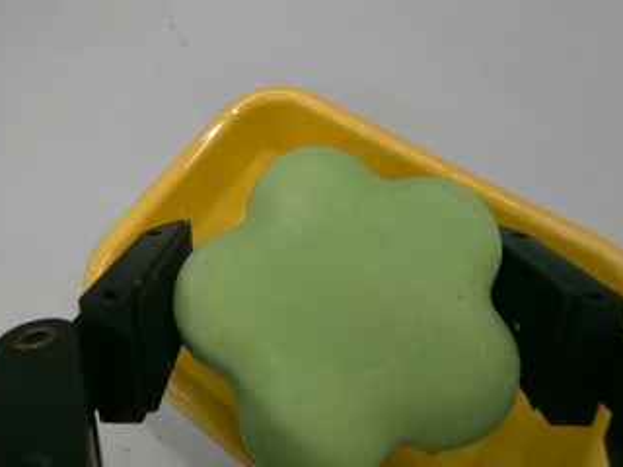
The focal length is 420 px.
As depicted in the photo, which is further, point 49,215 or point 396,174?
point 49,215

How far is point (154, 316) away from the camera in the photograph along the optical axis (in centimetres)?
7.1

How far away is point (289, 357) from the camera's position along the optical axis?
0.060 metres

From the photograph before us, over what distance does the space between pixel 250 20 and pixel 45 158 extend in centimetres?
11.1

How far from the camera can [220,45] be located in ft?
0.631

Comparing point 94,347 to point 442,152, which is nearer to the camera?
point 94,347

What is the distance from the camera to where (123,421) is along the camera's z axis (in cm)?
6.6

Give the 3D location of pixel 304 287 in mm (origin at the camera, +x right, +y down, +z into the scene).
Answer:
(-1, 8, 63)

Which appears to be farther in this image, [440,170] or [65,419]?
[440,170]

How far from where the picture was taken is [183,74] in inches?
7.30

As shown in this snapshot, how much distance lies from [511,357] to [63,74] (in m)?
0.210

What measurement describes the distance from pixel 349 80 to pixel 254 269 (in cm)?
13.9

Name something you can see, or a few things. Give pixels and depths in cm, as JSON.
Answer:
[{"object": "green flower-shaped soap", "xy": [349, 312], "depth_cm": 6.2}, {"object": "yellow soap dish", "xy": [203, 179], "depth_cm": 12.9}]

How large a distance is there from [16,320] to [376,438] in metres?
0.138

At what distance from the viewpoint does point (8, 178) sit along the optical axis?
0.165 m

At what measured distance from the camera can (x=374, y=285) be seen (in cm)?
6.3

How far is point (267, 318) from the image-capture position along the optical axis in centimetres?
6.2

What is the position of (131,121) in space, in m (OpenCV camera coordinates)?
(-0.076, -0.047, 0.175)
